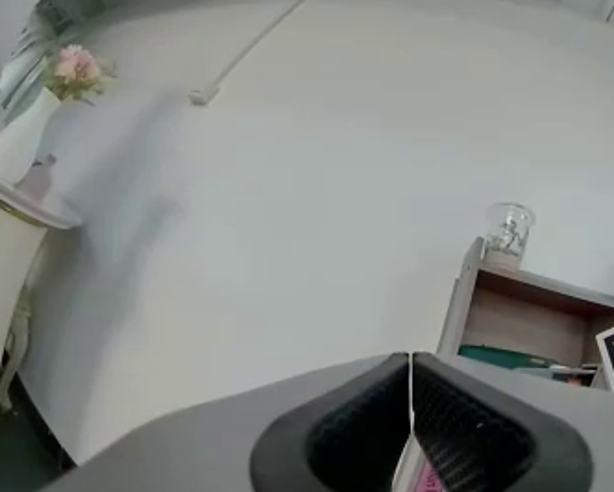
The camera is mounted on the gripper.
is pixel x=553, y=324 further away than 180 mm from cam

yes

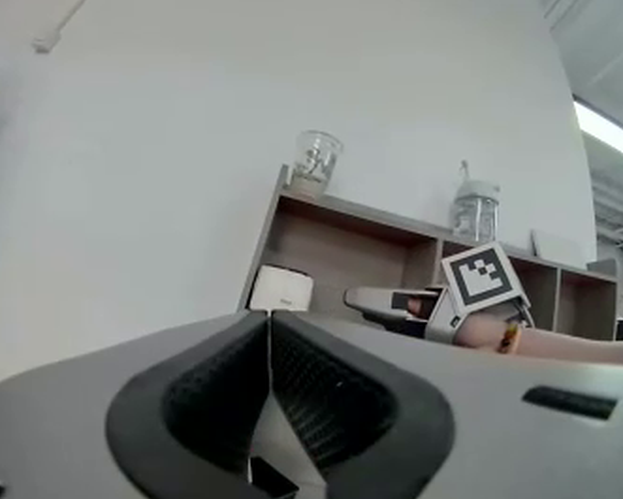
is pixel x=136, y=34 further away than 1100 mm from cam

no

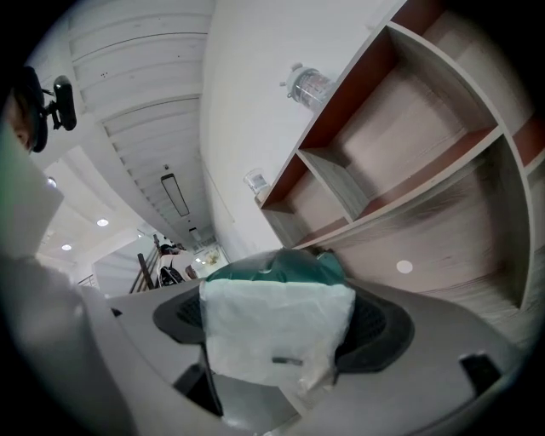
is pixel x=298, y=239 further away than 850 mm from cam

no

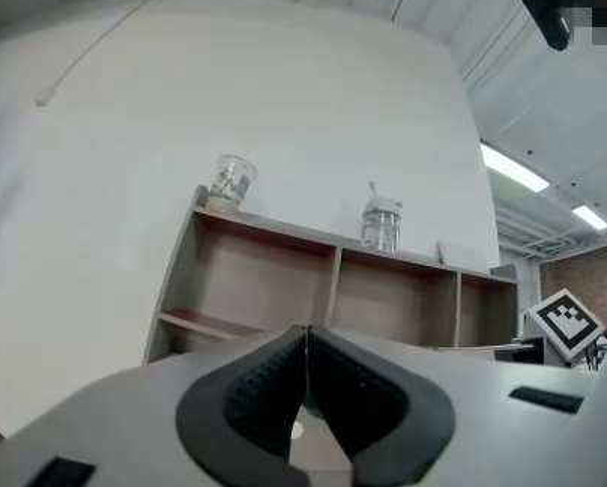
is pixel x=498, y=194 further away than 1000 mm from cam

yes

